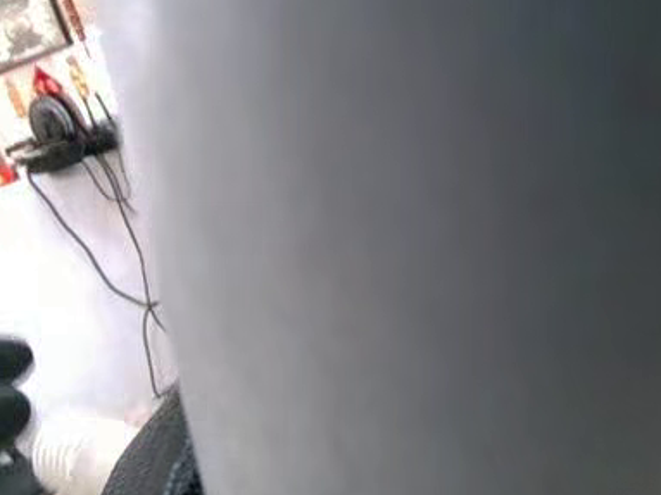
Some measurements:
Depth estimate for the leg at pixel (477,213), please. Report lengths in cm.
4.3 centimetres
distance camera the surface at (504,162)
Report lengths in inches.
1.6 inches
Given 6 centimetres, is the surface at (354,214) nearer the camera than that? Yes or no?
yes
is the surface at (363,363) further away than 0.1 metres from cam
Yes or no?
no
